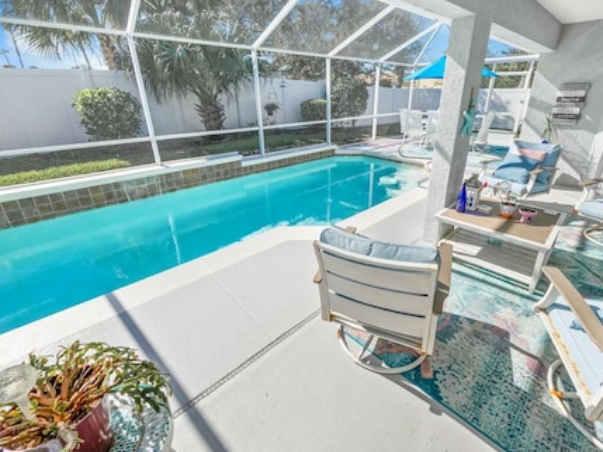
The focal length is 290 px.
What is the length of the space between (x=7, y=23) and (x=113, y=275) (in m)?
3.61

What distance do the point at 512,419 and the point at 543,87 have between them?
575 centimetres

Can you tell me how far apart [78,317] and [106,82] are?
23.2 ft

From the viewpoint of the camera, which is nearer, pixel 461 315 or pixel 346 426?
pixel 346 426

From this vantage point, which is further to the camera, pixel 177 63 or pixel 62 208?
pixel 177 63

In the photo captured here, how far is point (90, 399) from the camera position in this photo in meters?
0.97

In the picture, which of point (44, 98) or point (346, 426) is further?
point (44, 98)

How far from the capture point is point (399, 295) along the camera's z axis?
148 centimetres

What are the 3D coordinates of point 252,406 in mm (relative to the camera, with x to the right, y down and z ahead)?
(-239, 949, 1692)

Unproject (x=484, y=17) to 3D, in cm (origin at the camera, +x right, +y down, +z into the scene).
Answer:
(165, -188, 225)

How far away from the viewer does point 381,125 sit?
10597 millimetres

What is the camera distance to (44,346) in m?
2.12

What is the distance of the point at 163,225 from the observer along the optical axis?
16.1 ft

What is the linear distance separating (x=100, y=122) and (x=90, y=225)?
3.44 meters

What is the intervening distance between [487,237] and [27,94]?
930 centimetres

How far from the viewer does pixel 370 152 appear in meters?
7.28

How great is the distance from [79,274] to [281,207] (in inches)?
118

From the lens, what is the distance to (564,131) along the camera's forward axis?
4465 mm

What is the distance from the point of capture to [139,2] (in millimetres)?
4062

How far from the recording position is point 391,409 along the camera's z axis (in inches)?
63.5

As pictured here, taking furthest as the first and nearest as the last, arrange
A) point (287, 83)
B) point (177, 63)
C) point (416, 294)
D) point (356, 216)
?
point (287, 83) → point (177, 63) → point (356, 216) → point (416, 294)

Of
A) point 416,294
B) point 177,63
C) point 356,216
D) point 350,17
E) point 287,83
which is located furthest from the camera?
point 287,83

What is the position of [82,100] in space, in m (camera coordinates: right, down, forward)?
(-4.79, -2.87, 6.75)
